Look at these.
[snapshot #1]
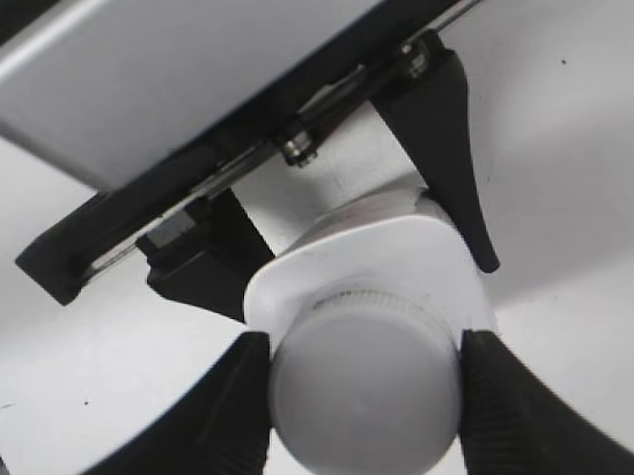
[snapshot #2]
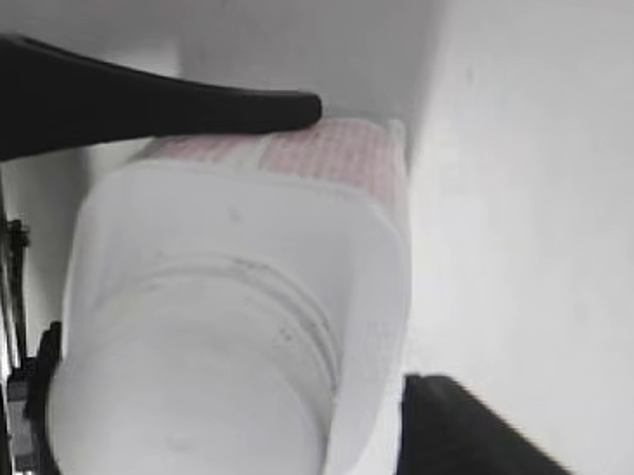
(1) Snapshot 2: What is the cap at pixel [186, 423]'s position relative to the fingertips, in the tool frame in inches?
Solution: 0.0 inches to the left, 0.3 inches up and 0.3 inches back, relative to the hand.
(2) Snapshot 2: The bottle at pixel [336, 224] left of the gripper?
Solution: No
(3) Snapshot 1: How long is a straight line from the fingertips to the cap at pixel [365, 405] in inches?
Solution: It's 0.9 inches.
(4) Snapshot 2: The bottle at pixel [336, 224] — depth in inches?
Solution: Maybe 5.1 inches.
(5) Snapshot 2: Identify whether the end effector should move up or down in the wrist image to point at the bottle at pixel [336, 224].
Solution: The answer is up.
